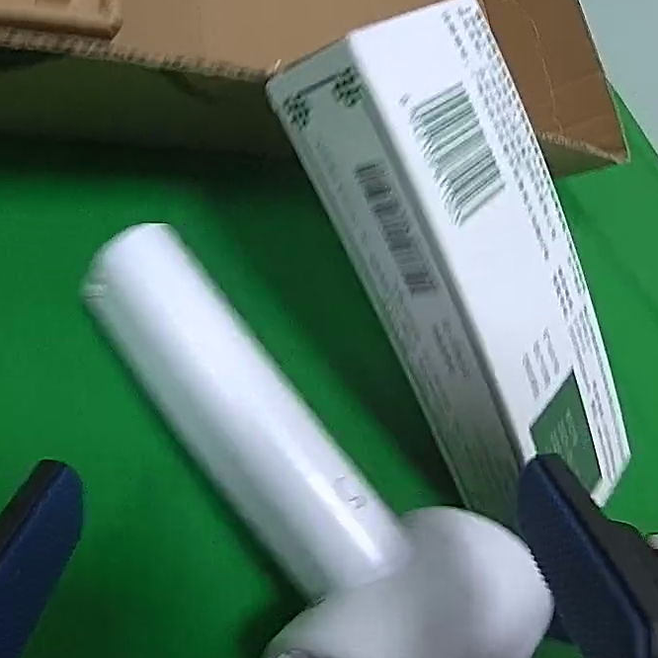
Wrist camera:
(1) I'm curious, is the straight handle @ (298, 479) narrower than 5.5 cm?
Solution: yes
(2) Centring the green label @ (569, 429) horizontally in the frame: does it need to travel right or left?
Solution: left
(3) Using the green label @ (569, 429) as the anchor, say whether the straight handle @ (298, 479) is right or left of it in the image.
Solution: left
